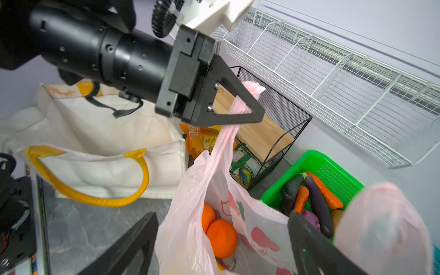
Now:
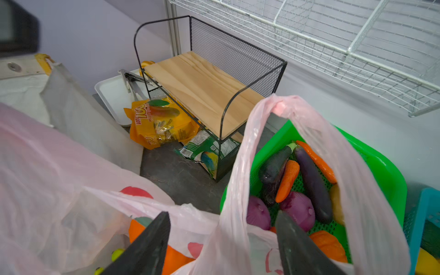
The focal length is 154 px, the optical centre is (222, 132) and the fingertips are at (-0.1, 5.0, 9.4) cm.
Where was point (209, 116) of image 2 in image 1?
[254, 145]
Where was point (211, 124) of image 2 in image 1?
[257, 150]
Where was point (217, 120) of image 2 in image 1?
[262, 149]
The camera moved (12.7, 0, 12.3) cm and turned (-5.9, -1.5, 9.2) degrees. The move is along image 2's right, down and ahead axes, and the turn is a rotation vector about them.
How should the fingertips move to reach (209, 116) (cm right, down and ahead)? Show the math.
Same point in image 1: (254, 145)
Lens distortion: small
Without the rotation = (254, 145) rotated by (5.9, 1.5, -9.2) degrees = (259, 124)
Shift in x = 259 - 209 = 50 px
Pixels from centre = 259 - 222 = 37 px
Depth = (focal length · move right - pixels from centre · move ahead) / shift = (154 · 12.7 - 37 · 12.3) / 50 = (1955.8 - 455.1) / 50 = 1500.7 / 50 = 30.0 cm
Right of the camera ≈ -2.6 cm
Down from the camera ≈ -2.8 cm
Offset = (right, down, depth) - fingertips = (-2.6, -2.8, 30.0) - (-0.1, 5.0, 9.4) = (-2.5, -7.8, 20.6) cm
Between the fingers? no
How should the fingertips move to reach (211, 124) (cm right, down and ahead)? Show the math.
Same point in image 1: (257, 150)
Lens distortion: small
Without the rotation = (257, 150) rotated by (5.9, 1.5, -9.2) degrees = (262, 128)
Shift in x = 262 - 211 = 51 px
Pixels from centre = 262 - 222 = 40 px
Depth = (focal length · move right - pixels from centre · move ahead) / shift = (154 · 12.7 - 40 · 12.3) / 51 = (1955.8 - 492) / 51 = 1463.8 / 51 = 28.7 cm
Right of the camera = (x - centre x) · depth / focal length = (211 - 222) · 28.7 / 154 = -2.0 cm
Down from the camera = (y - centre y) · depth / focal length = (124 - 132) · 28.7 / 154 = -1.5 cm
Offset = (right, down, depth) - fingertips = (-2.0, -1.5, 28.7) - (-0.1, 5.0, 9.4) = (-1.9, -6.5, 19.3) cm
Between the fingers? no
